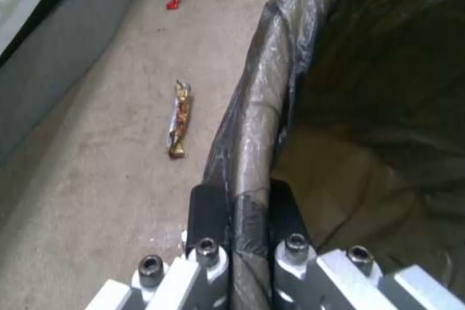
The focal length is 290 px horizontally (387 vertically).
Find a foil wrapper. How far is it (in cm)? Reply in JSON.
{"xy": [178, 125], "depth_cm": 72.0}
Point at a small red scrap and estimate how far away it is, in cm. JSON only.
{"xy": [174, 3], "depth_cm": 113.3}
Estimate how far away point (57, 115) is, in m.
0.795
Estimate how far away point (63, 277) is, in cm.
53.3
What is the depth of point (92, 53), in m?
0.926
